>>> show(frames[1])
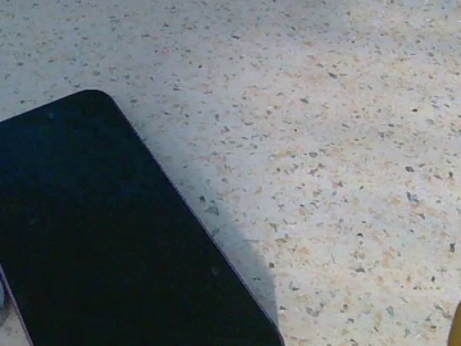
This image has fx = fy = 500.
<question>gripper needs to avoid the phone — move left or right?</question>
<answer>right</answer>
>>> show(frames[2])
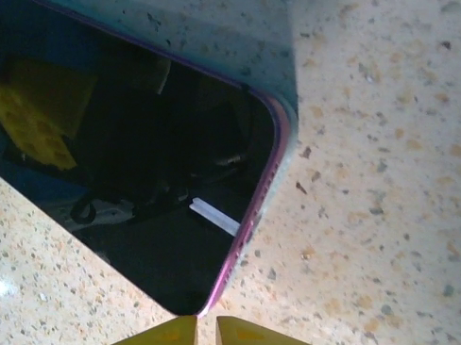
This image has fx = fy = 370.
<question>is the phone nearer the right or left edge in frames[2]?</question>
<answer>left</answer>
